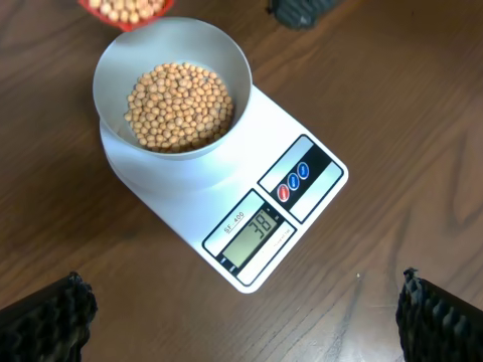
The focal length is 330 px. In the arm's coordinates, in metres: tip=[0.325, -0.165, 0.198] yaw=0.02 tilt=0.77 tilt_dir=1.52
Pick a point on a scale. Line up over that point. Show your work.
Scale: at (255, 172)
Spot straight below the gripper: (230, 288)
Gap right in the picture ≈ 0.020 m
Gap up in the picture ≈ 0.101 m
Picture right, in the arm's axes = (cos(yaw), sin(yaw)) = (cos(0.02), sin(0.02)) = (1.000, 0.020)
Picture up, in the arm's axes = (-sin(yaw), cos(yaw)) = (-0.020, 1.000)
Move = gap right × picture right + gap up × picture up = 0.020 × (1.000, 0.020) + 0.101 × (-0.020, 1.000) = (0.018, 0.101) m
Goal = tip + move = (0.325, -0.165) + (0.018, 0.101) = (0.343, -0.064) m
Length of the move = √(0.018² + 0.101²) = 0.103 m
Lined up before moving (within 0.02 m)? 0.103 ≥ 0.02, so no
